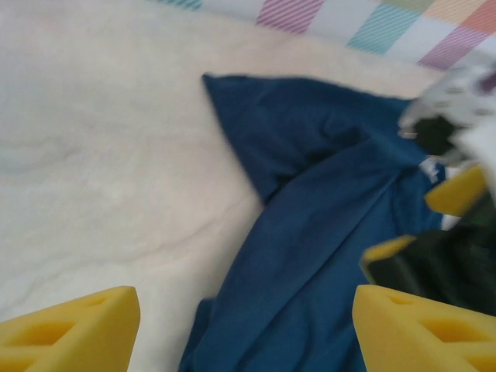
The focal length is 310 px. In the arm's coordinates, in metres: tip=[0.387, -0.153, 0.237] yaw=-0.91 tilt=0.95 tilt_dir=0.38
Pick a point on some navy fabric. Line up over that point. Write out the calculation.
Navy fabric: pixel (342, 185)
Where the gripper would land: (161, 321)
Error right in the image ≈ 0.199 m
Error up in the image ≈ 0.155 m
Image right, in the arm's axes = (cos(yaw), sin(yaw)) = (cos(-0.91), sin(-0.91)) = (0.614, -0.790)
Image up, in the arm's axes = (-sin(yaw), cos(yaw)) = (0.790, 0.614)
Move = error right × image right + error up × image up = 0.199 × (0.614, -0.790) + 0.155 × (0.790, 0.614) = (0.245, -0.062) m
Target = tip + move = (0.387, -0.153) + (0.245, -0.062) = (0.632, -0.215) m
Length of the move = √(0.245² + (-0.062)²) = 0.253 m
Lined up to begin with (within 0.02 m)? 0.253 ≥ 0.02, so no
